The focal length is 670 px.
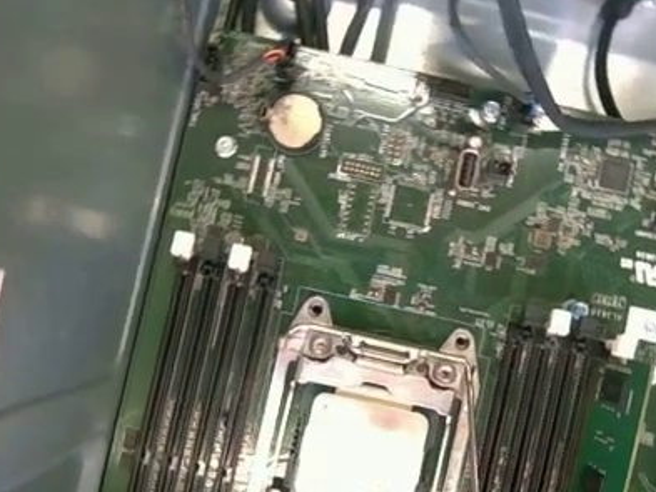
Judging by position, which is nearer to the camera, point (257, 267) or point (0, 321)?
point (0, 321)

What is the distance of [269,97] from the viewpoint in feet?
0.823

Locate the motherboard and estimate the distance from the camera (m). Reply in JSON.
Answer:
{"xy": [406, 199], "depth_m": 0.249}

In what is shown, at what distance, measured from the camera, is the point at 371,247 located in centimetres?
24.8

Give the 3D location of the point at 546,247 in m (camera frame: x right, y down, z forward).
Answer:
(0.082, 0.001, 0.245)

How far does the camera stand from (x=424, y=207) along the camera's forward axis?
0.249 m

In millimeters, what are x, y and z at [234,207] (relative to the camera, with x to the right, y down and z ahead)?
(-35, -14, 250)

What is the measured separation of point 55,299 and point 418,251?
0.127 m

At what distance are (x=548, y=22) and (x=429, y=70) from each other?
5.2 cm

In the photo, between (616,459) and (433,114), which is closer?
(616,459)

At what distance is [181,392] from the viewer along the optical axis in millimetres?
240

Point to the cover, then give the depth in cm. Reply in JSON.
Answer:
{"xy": [361, 356], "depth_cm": 23.9}

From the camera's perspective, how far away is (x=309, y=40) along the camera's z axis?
0.864 feet

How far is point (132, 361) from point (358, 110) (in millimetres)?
125

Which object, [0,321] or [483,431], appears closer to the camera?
[0,321]

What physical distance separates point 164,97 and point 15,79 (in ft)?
0.310

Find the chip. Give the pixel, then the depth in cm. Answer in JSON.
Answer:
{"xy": [358, 441], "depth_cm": 23.4}

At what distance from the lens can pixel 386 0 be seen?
0.270m

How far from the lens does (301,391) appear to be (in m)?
0.240

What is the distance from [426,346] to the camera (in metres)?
0.244
